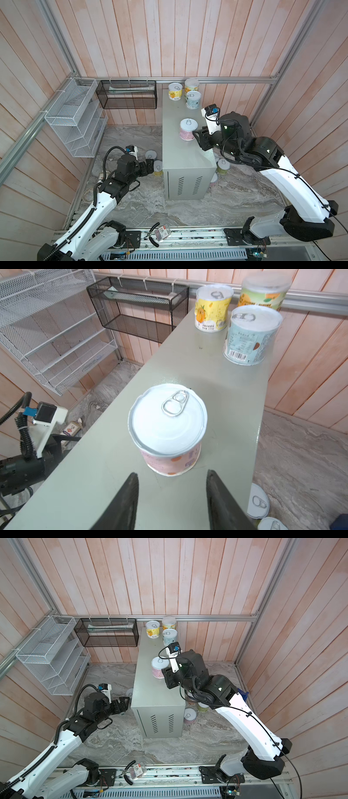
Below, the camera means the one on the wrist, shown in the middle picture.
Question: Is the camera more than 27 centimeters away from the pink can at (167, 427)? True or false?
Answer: False

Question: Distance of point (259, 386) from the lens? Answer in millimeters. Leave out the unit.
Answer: 231

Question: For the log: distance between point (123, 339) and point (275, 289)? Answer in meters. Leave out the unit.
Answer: 0.730

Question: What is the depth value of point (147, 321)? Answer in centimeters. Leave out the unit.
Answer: 58.8

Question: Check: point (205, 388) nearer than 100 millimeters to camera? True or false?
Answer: False

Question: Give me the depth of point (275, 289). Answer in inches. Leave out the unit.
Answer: 9.2

